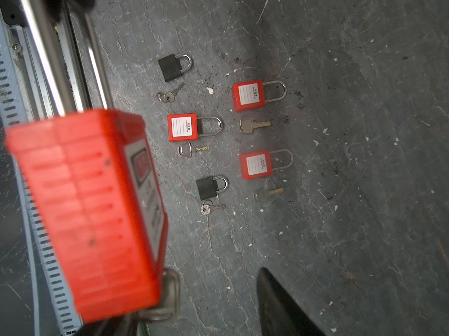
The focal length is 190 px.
If a gripper meant to grasp the rightmost of the silver key at pixel x=248, y=124 or the black padlock at pixel x=171, y=68 in the image slipped onto the other one, which did it end up grasping? Answer: the black padlock
Which of the black padlock at pixel x=171, y=68 or the silver key at pixel x=248, y=124 survives longer if the picture is cropped upward from its bottom? Answer: the black padlock
If a card slides sideways across the lens and the silver key at pixel x=248, y=124 is still visible after the black padlock at pixel x=171, y=68 is hidden, which side did the card come from, right or left? Answer: left
Would the silver key at pixel x=248, y=124 have a bigger row number than the black padlock at pixel x=171, y=68 in an image array where row 0 is the top? Answer: yes
